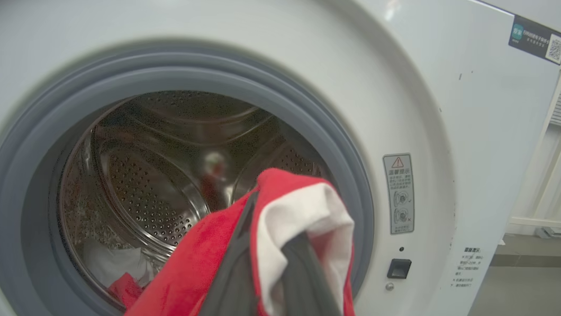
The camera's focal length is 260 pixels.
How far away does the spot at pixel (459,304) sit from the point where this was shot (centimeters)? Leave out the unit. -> 26.8
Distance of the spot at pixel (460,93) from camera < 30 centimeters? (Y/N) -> Y
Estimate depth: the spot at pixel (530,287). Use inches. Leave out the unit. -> 45.8
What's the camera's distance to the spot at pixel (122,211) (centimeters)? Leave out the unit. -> 57.0
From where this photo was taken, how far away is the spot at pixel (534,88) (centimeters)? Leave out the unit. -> 22.9
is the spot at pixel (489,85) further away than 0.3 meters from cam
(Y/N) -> N
